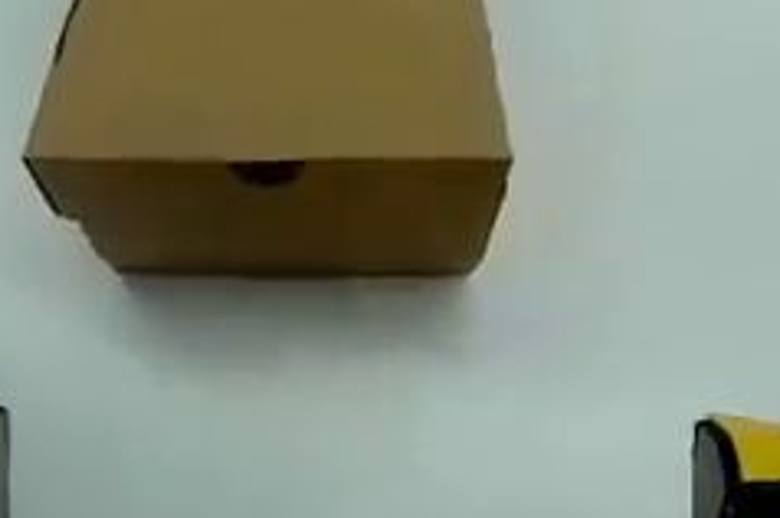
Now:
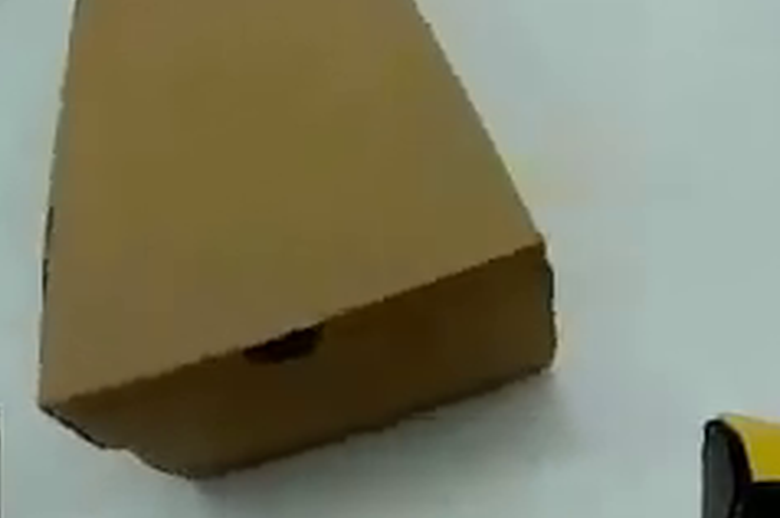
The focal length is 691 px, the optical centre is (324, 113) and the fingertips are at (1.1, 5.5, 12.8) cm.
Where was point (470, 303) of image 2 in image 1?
[424, 193]
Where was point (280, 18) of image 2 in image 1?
out of view
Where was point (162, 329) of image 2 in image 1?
[158, 123]
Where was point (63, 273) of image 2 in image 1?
[77, 50]
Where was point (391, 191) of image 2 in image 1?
[396, 73]
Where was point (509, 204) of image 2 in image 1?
[492, 118]
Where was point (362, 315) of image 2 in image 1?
[339, 167]
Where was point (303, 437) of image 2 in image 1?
[237, 264]
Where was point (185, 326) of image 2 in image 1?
[181, 126]
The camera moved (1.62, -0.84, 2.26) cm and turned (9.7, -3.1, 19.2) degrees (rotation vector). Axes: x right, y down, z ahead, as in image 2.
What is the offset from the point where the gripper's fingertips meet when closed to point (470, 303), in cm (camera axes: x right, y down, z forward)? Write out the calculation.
In image 1: (424, 193)
Lens distortion: too large to triangulate
Depth: about 18.5 cm
Right of the camera: about 4.1 cm
Down from the camera: about 5.3 cm
From the fingertips = (right, down, depth) - fingertips = (4.1, 5.3, 18.5) - (1.1, 5.5, 12.8) = (3.0, -0.2, 5.7) cm
Between the fingers? no
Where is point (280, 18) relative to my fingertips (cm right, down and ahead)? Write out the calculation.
In image 1: out of view, so can't triangulate
Depth: about 27.7 cm
Right of the camera = (x - centre x) * depth / focal length = (280 - 324) * 27.7 / 691 = -1.8 cm
Down from the camera = (y - centre y) * depth / focal length = (18 - 113) * 27.7 / 691 = -3.8 cm
From the fingertips = (right, down, depth) - fingertips = (-1.8, -3.8, 27.7) - (1.1, 5.5, 12.8) = (-2.9, -9.3, 14.9) cm
Between the fingers? no
